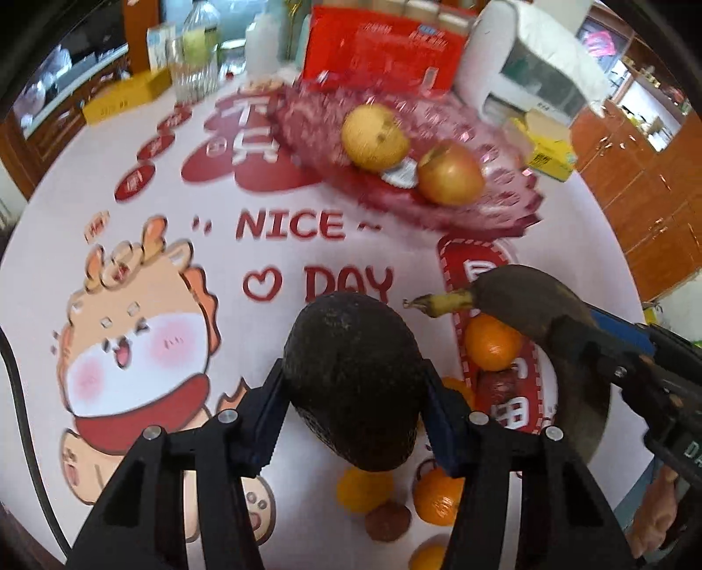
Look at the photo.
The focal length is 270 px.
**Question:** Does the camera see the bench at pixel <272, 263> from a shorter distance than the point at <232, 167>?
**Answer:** Yes

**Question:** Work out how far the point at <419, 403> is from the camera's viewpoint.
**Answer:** Approx. 98 mm

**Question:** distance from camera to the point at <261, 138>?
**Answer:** Approx. 263 mm

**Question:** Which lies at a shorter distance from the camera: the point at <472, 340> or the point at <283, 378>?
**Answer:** The point at <283, 378>

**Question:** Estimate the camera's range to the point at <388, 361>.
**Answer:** Approx. 92 mm

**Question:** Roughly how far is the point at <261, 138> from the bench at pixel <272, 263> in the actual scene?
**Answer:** Approx. 176 mm

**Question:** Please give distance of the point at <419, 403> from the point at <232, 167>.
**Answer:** Approx. 270 mm

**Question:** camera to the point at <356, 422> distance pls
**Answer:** Approx. 88 mm

